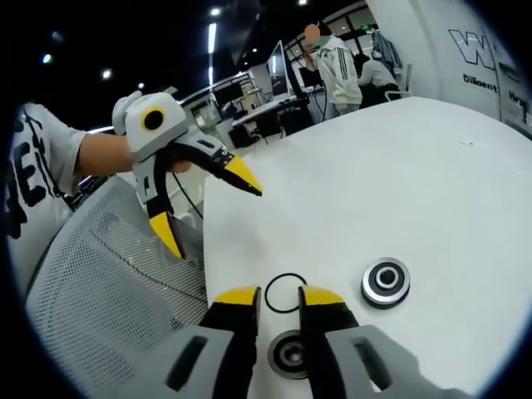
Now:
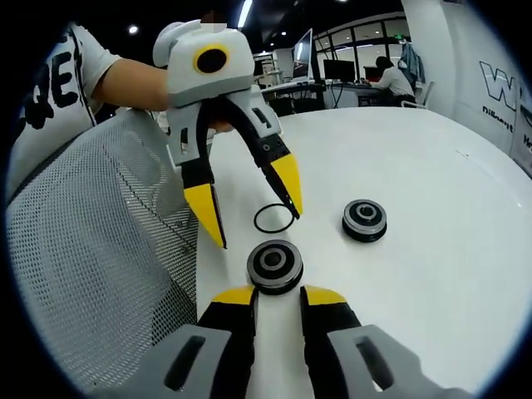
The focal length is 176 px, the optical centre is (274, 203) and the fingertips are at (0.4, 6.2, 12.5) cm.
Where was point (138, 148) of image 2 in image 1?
[124, 215]
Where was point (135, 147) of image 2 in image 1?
[122, 215]
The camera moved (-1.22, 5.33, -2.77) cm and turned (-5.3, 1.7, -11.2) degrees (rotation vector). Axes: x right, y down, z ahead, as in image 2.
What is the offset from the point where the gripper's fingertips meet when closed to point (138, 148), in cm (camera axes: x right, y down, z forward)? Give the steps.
In image 1: (124, 215)
Lens distortion: too large to triangulate
Depth by eye ≈ 18.6 cm
Right of the camera ≈ -19.3 cm
Down from the camera ≈ -7.9 cm
Offset = (right, down, depth) − fingertips = (-19.3, -7.9, 18.6) − (0.4, 6.2, 12.5) = (-19.7, -14.1, 6.1) cm
Would closing now pinch that exact spot? no
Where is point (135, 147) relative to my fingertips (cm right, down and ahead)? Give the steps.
In image 1: (122, 215)
Lens distortion: too large to triangulate
Depth by eye ≈ 18.2 cm
Right of the camera ≈ -19.5 cm
Down from the camera ≈ -7.9 cm
Offset = (right, down, depth) − fingertips = (-19.5, -7.9, 18.2) − (0.4, 6.2, 12.5) = (-19.9, -14.1, 5.7) cm
Would closing now pinch that exact spot? no
